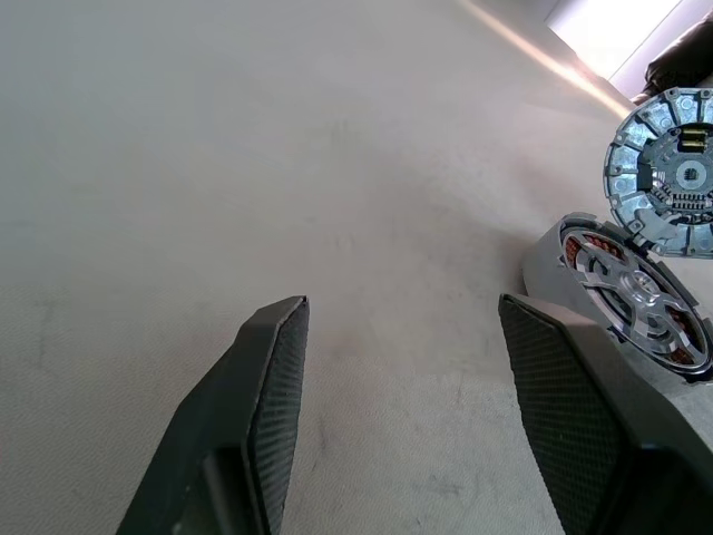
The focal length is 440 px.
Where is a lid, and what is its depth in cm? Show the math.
Pixel: (660, 155)
Edges: (658, 96), (658, 253)
Span in pixels = 253 - 96 = 157 px
Actual span: about 7.3 cm
Distance from the camera = focal length * actual span / span in pixels = 440 * 7.3 / 157 = 20.5 cm
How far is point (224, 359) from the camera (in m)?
0.072
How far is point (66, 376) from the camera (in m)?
0.101
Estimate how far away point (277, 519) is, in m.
0.068
